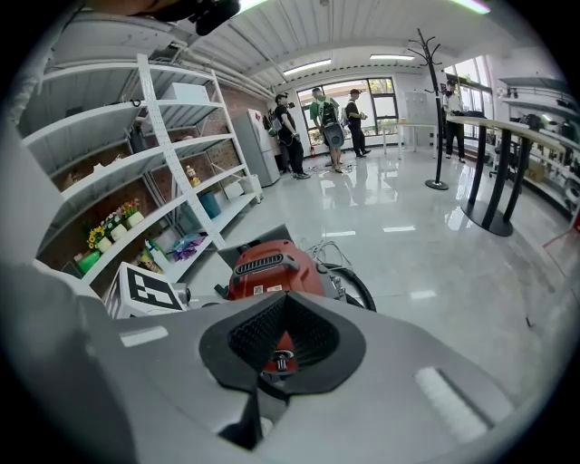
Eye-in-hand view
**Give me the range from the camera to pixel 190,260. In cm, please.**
91.4

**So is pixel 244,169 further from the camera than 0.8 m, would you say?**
yes

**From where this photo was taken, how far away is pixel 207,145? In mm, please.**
1361

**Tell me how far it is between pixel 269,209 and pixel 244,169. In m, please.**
0.669

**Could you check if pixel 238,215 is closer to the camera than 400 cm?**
yes

